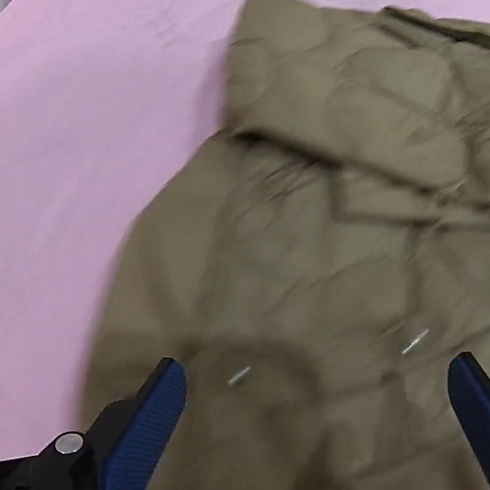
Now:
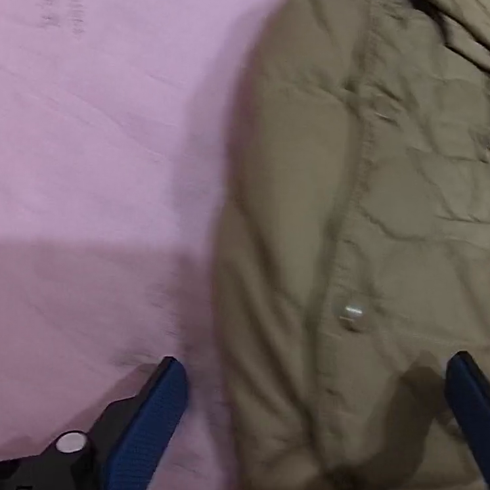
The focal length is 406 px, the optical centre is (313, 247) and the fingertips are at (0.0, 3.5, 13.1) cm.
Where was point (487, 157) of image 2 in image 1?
[396, 369]
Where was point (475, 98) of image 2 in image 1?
[385, 280]
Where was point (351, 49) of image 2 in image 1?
[194, 295]
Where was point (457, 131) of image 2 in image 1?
[350, 350]
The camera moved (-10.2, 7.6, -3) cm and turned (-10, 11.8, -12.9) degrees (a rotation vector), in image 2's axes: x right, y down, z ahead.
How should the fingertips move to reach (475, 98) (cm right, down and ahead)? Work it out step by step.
Same point in image 1: (385, 280)
Lens distortion: too large to triangulate
Depth by eye ~ 20.5 cm
Right of the camera ~ 9.2 cm
Down from the camera ~ -8.4 cm
From the fingertips = (right, down, depth) - fingertips = (9.2, -8.4, 20.5) - (0.0, 3.5, 13.1) = (9.2, -11.9, 7.4) cm
Between the fingers? no
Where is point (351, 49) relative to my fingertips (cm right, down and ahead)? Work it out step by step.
Same point in image 1: (194, 295)
Lens distortion: large, but it has little effect on this depth
Without the rotation = (194, 295) rotated by (10, -11.8, 12.9) degrees = (96, 185)
Parallax in x = 96 - 351 = -255 px
Pixels from centre = 96 - 313 = -217 px
Depth = (focal length * move right - pixels from centre * move ahead) / parallax = (406 * (-10.2) - (-217) * (-3)) / (-255) = (-4141.2 - 651) / (-255) = -4792.2 / (-255) = 18.8 cm
Right of the camera ~ 1.9 cm
Down from the camera ~ -10.1 cm
From the fingertips = (right, down, depth) - fingertips = (1.9, -10.1, 18.8) - (0.0, 3.5, 13.1) = (1.9, -13.6, 5.7) cm
Between the fingers? no
